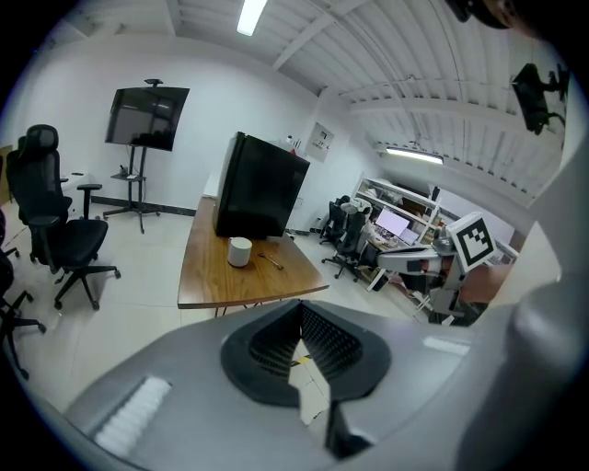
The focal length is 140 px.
Q: Need to know the nearer one: the spot at pixel (224, 113) or the spot at pixel (329, 143). Answer in a sentence.
A: That would be the spot at pixel (224, 113).
Q: Distance of the spot at pixel (363, 195) from camera < 130cm?
A: No.
Q: Please compare the spot at pixel (332, 223) and the spot at pixel (202, 207) and say which is nearer to the camera. Answer in a sentence.
A: The spot at pixel (202, 207) is nearer.
Q: How far back from the lens is the spot at pixel (180, 283)? Answer in a sentence.
A: It's roughly 34cm from the lens.
Q: How long would a straight line from the spot at pixel (363, 195) to the spot at pixel (332, 223) be? Tell me briefly.
A: Just about 129cm.
Q: Check whether the distance from the camera to the spot at pixel (167, 199) exceeds 310cm.
A: No.
